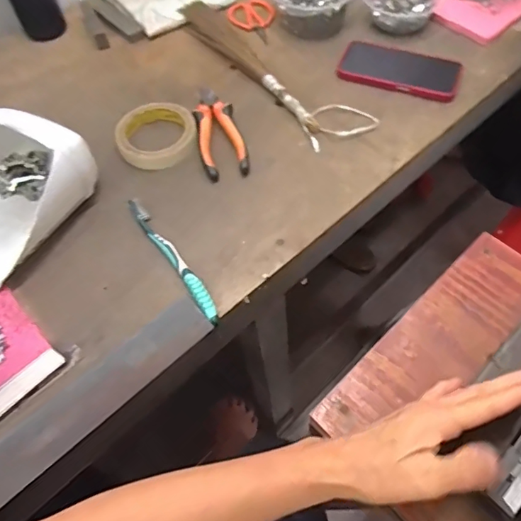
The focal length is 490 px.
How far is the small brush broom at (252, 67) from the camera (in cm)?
69.1
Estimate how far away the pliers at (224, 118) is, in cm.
62.0
